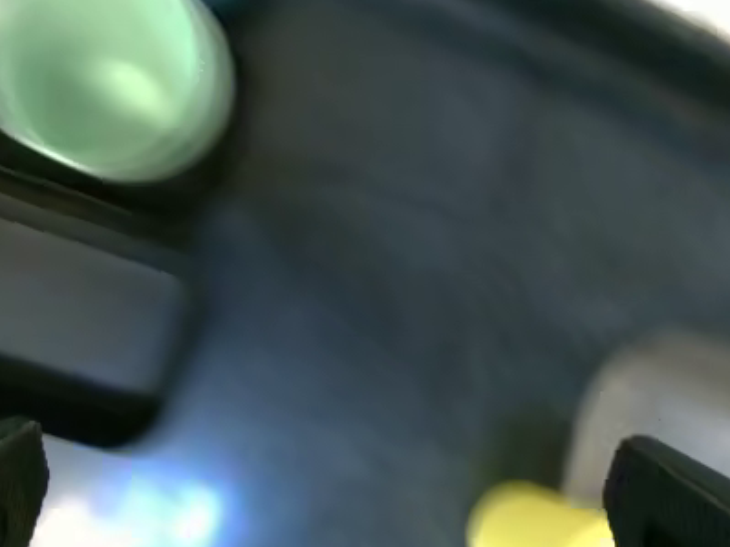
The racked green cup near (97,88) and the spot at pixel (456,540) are 287 mm apart.
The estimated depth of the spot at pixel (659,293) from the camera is 394 mm.
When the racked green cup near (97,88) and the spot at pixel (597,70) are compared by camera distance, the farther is the spot at pixel (597,70).
